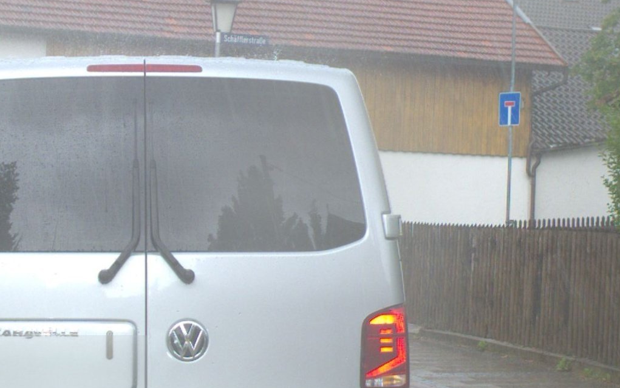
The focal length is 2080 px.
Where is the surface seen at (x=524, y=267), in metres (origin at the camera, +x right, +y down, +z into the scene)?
(1.84, 0.63, 17.91)

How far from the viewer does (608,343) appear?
16.0 metres

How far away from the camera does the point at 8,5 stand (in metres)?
43.5

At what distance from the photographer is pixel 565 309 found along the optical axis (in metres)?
17.0

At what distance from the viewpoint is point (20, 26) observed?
43019mm

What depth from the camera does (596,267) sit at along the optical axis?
1645cm

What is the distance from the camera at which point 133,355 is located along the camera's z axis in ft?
21.8

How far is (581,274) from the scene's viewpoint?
16707 mm

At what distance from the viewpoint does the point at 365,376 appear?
6713 mm

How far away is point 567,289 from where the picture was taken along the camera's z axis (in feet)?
55.4
